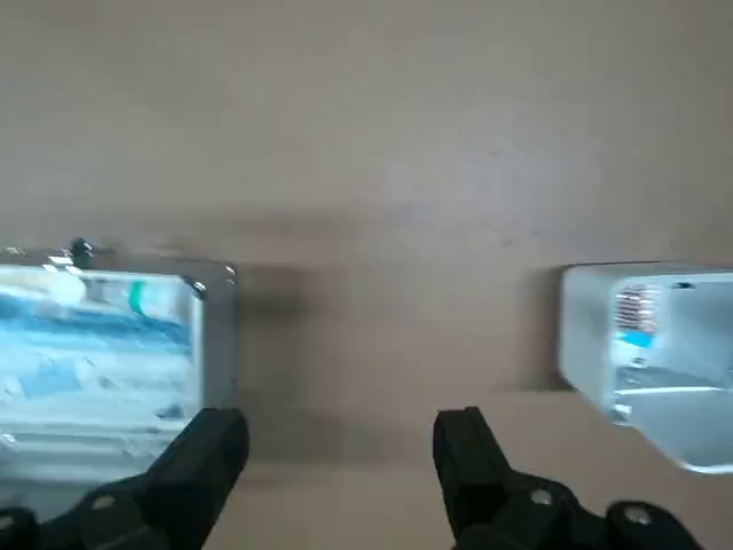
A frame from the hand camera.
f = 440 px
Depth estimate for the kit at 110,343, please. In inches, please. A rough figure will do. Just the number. 16
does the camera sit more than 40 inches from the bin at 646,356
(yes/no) no
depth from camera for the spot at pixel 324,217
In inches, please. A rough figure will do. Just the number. 20
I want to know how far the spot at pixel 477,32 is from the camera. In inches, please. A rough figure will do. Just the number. 19
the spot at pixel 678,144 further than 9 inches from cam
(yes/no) yes
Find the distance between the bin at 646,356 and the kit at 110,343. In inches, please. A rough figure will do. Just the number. 23
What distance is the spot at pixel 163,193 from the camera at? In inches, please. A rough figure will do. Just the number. 19
